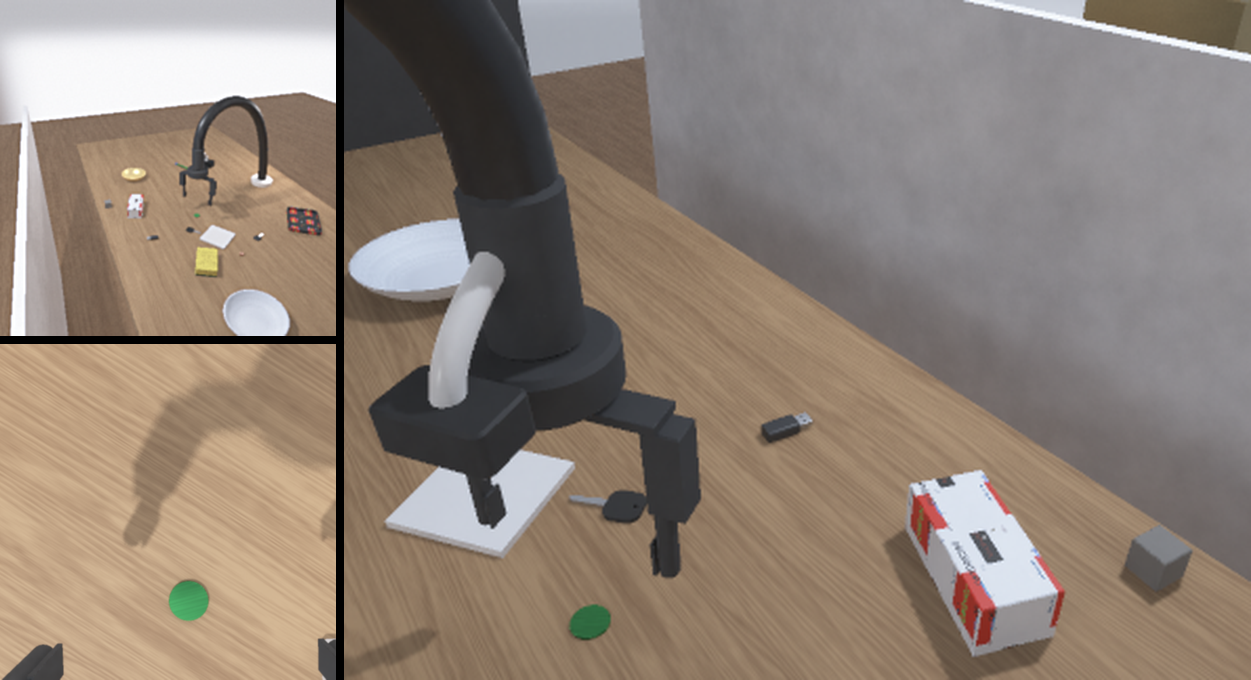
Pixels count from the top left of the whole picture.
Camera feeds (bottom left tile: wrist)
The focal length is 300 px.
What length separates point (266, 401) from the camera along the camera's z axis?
7.11 inches

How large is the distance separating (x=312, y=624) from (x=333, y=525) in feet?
0.202

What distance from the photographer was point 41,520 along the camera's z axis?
188mm

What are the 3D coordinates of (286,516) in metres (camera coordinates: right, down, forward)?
(0.072, 0.003, 0.182)

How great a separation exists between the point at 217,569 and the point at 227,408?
0.097m

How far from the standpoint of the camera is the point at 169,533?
18.5 centimetres

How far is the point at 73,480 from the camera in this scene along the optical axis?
0.187 meters

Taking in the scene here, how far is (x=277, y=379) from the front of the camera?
180mm

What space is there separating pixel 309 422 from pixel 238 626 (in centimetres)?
13.1

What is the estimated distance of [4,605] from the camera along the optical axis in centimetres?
19.1

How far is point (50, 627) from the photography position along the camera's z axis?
190 mm

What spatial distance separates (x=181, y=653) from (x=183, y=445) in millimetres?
127

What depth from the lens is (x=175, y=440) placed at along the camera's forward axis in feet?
0.602

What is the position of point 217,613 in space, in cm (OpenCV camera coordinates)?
(3.0, 6.2, 18.5)

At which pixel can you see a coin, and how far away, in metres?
(188,600), 0.184 metres
